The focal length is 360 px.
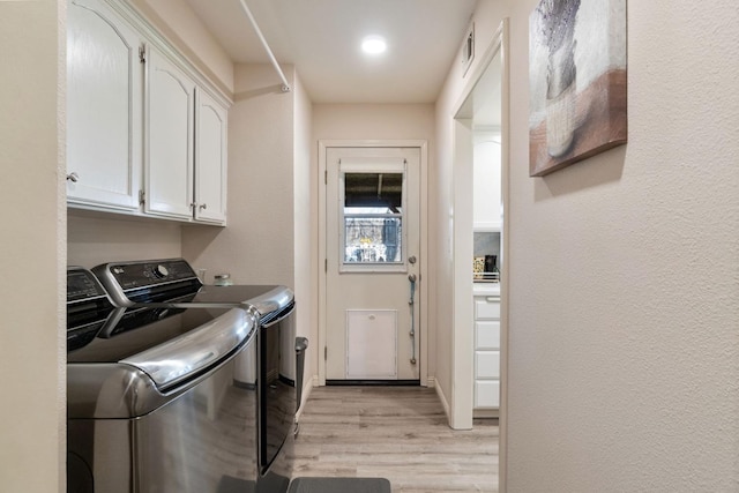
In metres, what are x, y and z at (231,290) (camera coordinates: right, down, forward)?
(-0.72, 0.23, 1.88)

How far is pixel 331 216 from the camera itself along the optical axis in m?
3.25

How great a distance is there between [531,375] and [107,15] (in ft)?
6.44

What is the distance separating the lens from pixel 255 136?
2.43 meters

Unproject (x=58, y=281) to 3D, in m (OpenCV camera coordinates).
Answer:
(-0.49, 0.05, 0.57)

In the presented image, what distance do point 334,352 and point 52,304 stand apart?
9.38 feet

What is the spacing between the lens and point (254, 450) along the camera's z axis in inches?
51.8

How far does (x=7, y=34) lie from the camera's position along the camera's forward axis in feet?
1.69

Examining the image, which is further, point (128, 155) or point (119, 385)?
point (128, 155)

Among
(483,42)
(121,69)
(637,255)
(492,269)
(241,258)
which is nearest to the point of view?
(637,255)

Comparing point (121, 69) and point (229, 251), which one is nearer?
point (121, 69)

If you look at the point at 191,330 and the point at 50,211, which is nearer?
the point at 50,211

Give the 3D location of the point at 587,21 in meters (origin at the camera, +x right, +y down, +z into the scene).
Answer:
(0.50, -0.52, 0.83)

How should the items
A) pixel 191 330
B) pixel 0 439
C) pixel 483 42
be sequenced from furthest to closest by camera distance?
pixel 483 42
pixel 191 330
pixel 0 439

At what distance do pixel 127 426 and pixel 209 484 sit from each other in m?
0.36

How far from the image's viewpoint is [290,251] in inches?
96.0

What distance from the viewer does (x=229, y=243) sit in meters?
2.43

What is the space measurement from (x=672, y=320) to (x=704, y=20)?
1.60 feet

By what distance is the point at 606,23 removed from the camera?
0.76m

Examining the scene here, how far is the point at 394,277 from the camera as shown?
3266 millimetres

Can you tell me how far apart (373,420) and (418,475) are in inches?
25.5

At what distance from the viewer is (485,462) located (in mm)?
2133

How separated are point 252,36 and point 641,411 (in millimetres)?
2442
